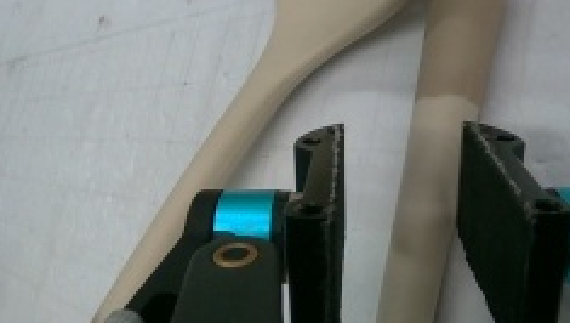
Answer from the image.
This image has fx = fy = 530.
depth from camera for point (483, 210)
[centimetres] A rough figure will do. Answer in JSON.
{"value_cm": 8}
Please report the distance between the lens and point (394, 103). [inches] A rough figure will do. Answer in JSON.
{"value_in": 5}
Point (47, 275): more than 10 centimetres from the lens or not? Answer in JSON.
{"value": true}
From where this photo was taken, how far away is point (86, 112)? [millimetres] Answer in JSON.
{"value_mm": 270}
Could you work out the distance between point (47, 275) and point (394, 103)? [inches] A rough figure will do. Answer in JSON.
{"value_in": 8}
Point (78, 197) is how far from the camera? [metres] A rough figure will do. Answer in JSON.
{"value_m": 0.25}
